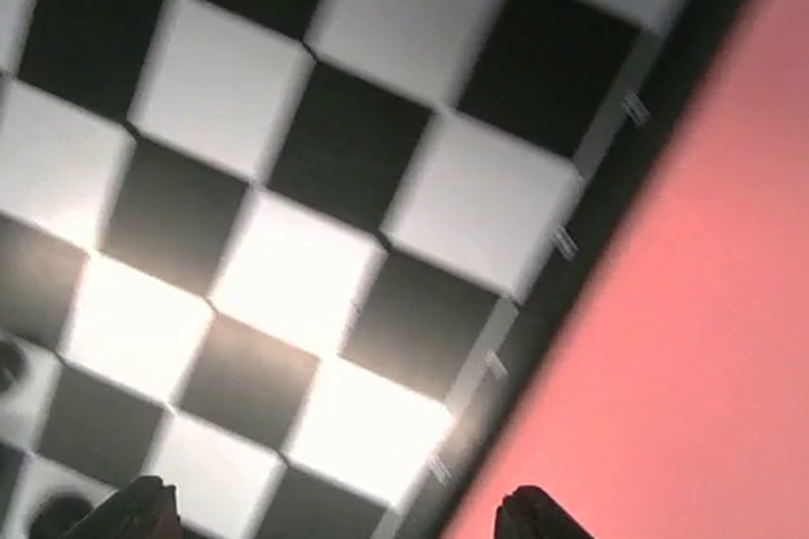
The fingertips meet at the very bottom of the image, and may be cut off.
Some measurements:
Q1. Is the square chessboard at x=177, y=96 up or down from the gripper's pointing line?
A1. Up.

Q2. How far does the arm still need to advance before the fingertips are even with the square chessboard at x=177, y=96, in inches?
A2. Around 3.8 in.

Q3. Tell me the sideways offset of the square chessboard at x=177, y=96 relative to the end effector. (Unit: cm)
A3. 3.8 cm left.

